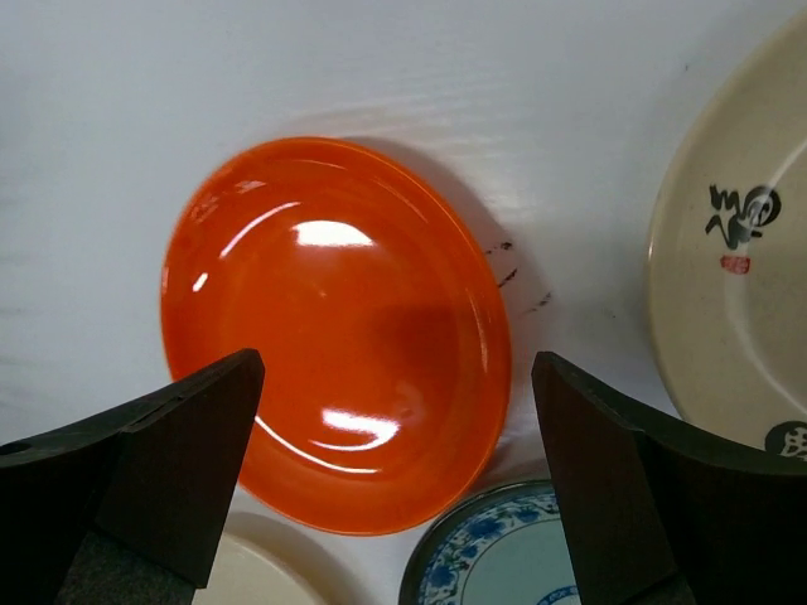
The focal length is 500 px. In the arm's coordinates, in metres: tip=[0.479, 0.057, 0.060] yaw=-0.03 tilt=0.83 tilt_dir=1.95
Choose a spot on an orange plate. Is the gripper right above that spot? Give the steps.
Orange plate: pixel (315, 255)
Going straight down, the gripper lands at: (432, 342)
Gap right in the image ≈ -0.047 m
Gap up in the image ≈ 0.031 m
Image right, in the arm's axes = (cos(yaw), sin(yaw)) = (cos(-0.03), sin(-0.03)) = (1.000, -0.030)
Image up, in the arm's axes = (-sin(yaw), cos(yaw)) = (0.030, 1.000)
Move = gap right × image right + gap up × image up = -0.047 × (1.000, -0.030) + 0.031 × (0.030, 1.000) = (-0.046, 0.032) m
Target = tip + move = (0.479, 0.057) + (-0.046, 0.032) = (0.433, 0.089) m
Length of the move = √((-0.046)² + 0.032²) = 0.056 m
Lined up (within 0.02 m)? 0.056 ≥ 0.02, so no
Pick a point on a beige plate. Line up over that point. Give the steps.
Beige plate: pixel (726, 271)
Going straight down, the gripper lands at: (432, 342)
Gap right in the image ≈ 0.088 m
Gap up in the image ≈ 0.029 m
Image right, in the arm's axes = (cos(yaw), sin(yaw)) = (cos(-0.03), sin(-0.03)) = (1.000, -0.030)
Image up, in the arm's axes = (-sin(yaw), cos(yaw)) = (0.030, 1.000)
Move = gap right × image right + gap up × image up = 0.088 × (1.000, -0.030) + 0.029 × (0.030, 1.000) = (0.089, 0.026) m
Target = tip + move = (0.479, 0.057) + (0.089, 0.026) = (0.568, 0.083) m
Length of the move = √(0.089² + 0.026²) = 0.093 m
Lined up before the move (within 0.02 m)? 0.093 ≥ 0.02, so no
